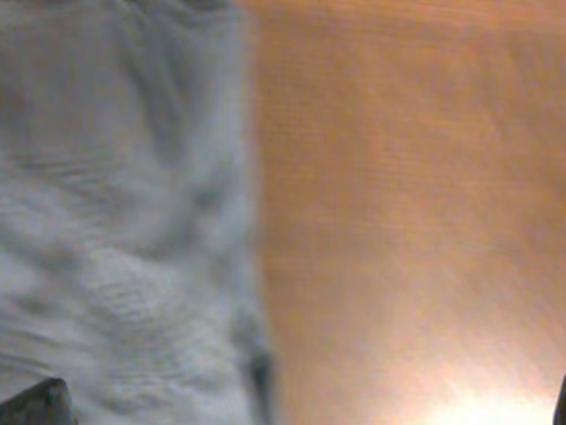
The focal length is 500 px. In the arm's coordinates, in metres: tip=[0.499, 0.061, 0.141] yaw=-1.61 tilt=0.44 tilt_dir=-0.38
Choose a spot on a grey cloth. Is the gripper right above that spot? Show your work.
Grey cloth: at (43, 212)
Where the gripper would land: (269, 280)
Gap right in the image ≈ -0.098 m
Gap up in the image ≈ 0.033 m
Image right, in the arm's axes = (cos(yaw), sin(yaw)) = (cos(-1.61), sin(-1.61)) = (-0.039, -0.999)
Image up, in the arm's axes = (-sin(yaw), cos(yaw)) = (0.999, -0.039)
Move = gap right × image right + gap up × image up = -0.098 × (-0.039, -0.999) + 0.033 × (0.999, -0.039) = (0.037, 0.097) m
Target = tip + move = (0.499, 0.061) + (0.037, 0.097) = (0.536, 0.158) m
Distance to move = √(0.037² + 0.097²) = 0.104 m
Lined up (within 0.02 m)? 0.104 ≥ 0.02, so no
